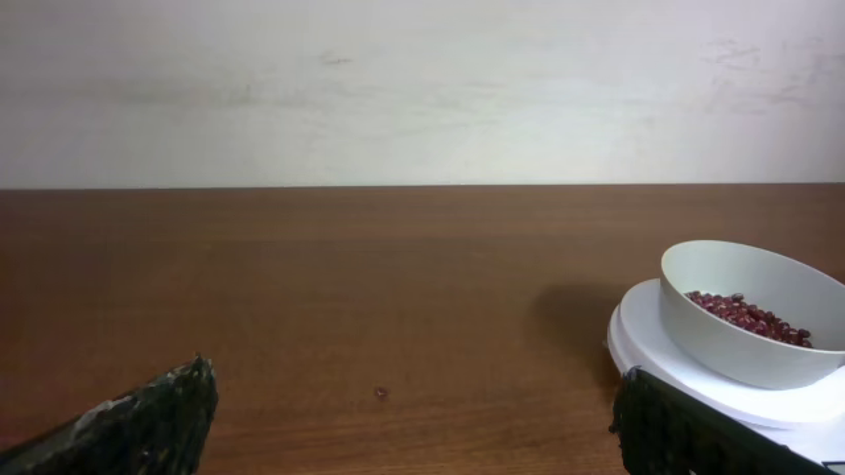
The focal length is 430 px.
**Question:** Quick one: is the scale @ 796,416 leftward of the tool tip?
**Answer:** no

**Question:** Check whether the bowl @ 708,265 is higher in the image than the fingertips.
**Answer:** Yes.

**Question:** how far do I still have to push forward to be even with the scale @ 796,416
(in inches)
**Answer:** 4.4in forward.

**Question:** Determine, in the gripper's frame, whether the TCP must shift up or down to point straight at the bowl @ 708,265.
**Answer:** Go down.

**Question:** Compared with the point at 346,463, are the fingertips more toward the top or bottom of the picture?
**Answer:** The fingertips are closer to the top edge than the point at 346,463.

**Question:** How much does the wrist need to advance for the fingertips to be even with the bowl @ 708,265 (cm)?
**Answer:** 22.4cm from the fingertips.

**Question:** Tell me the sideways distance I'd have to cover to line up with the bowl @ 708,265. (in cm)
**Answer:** Best guess: 22.7cm right.

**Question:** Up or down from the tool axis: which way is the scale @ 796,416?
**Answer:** The gripper should go down.

